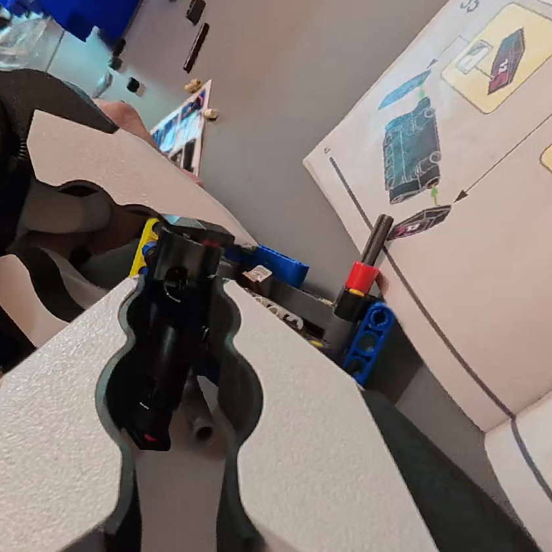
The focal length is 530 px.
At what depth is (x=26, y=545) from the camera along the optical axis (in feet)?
0.194

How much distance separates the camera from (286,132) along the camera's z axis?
0.848 feet

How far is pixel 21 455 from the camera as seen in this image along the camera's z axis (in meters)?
0.072

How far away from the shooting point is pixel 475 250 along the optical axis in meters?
0.151
